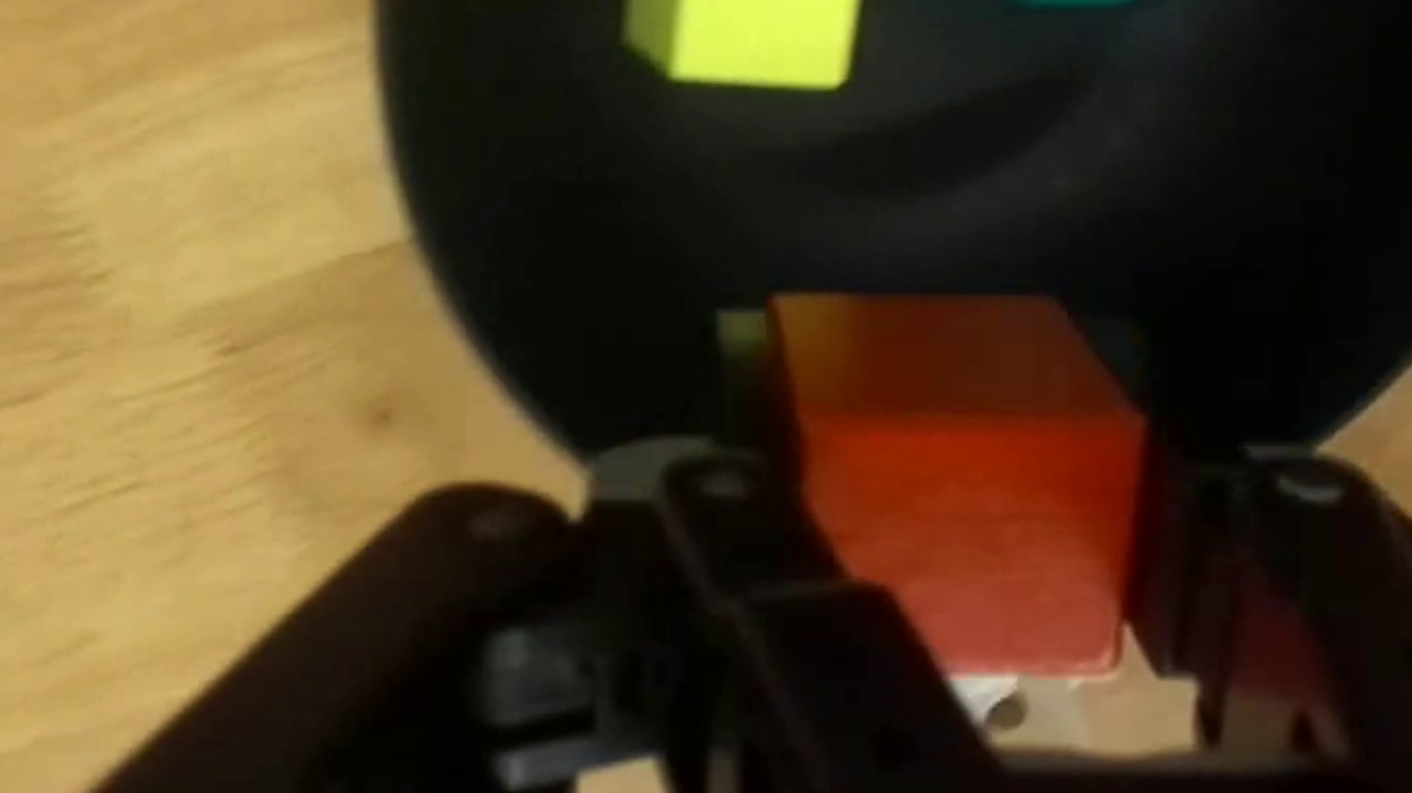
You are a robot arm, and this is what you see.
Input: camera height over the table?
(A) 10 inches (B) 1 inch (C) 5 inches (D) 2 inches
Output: A
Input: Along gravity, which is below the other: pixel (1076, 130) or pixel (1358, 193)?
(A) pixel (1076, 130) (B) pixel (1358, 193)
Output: A
